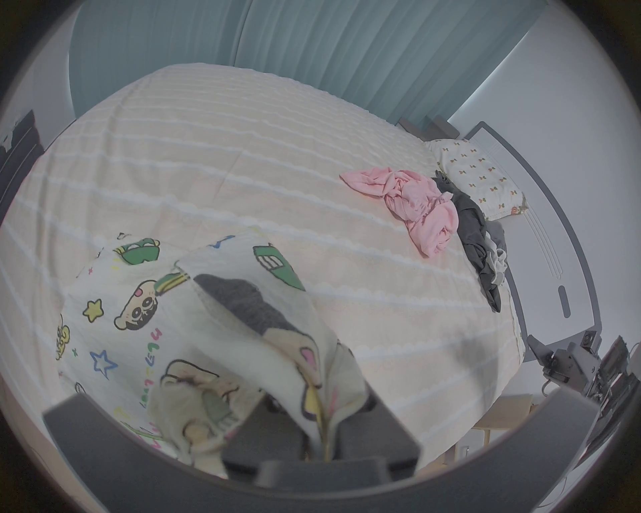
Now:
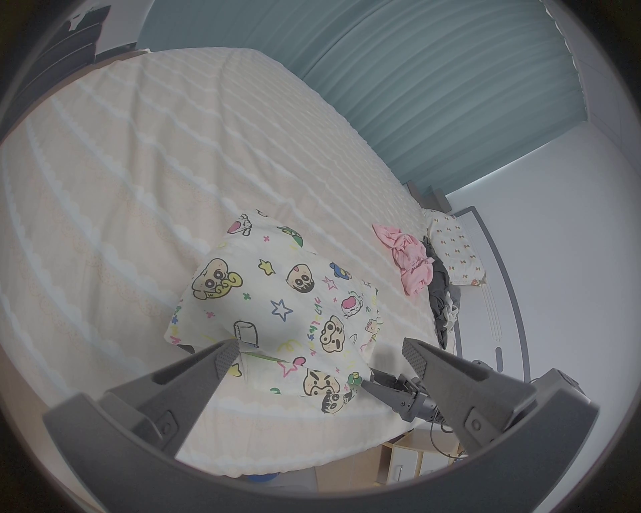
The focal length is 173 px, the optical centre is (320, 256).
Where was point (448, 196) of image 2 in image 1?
[450, 121]
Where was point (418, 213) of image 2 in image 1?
[421, 147]
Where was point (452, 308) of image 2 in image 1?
[497, 253]
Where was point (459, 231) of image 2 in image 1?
[477, 155]
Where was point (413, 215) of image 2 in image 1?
[414, 151]
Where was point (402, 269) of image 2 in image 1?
[407, 222]
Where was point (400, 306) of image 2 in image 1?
[415, 281]
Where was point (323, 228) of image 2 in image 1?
[230, 211]
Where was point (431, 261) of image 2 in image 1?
[448, 196]
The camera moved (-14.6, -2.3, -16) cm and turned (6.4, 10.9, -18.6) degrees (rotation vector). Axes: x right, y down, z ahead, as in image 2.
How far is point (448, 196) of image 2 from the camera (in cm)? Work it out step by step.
Same point in image 1: (450, 121)
Lens distortion: too large to triangulate
Depth ≈ 151.6 cm
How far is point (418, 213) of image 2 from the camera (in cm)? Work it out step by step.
Same point in image 1: (421, 147)
Lens distortion: too large to triangulate
Depth ≈ 117.1 cm
